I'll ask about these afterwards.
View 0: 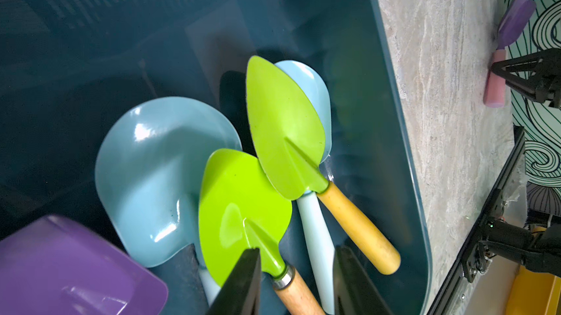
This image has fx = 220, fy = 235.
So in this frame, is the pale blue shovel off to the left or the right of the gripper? left
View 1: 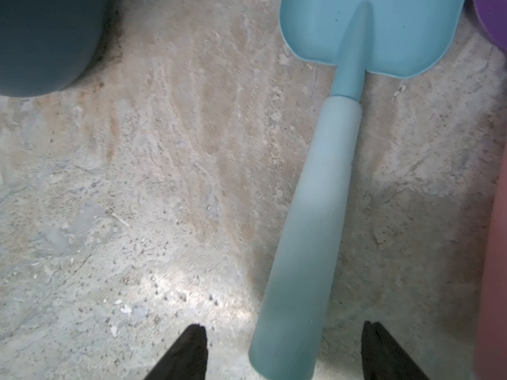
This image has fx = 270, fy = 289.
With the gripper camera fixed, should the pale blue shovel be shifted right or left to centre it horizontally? left
